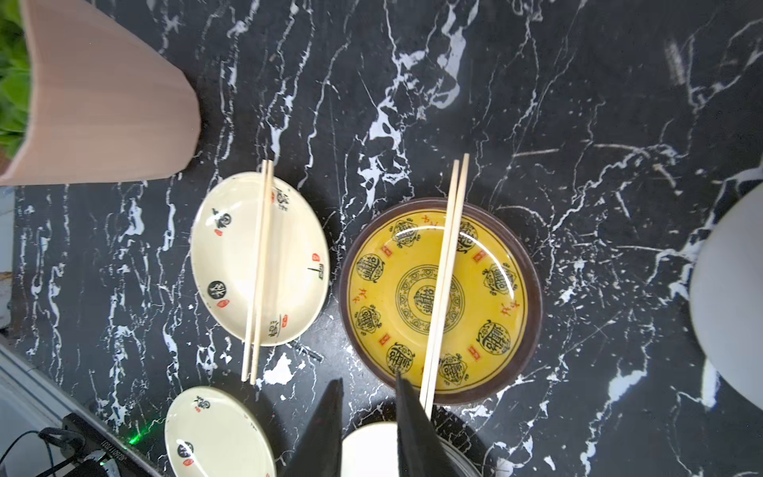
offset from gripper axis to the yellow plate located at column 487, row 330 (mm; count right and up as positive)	[88, -60]
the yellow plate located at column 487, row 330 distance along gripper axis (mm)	92
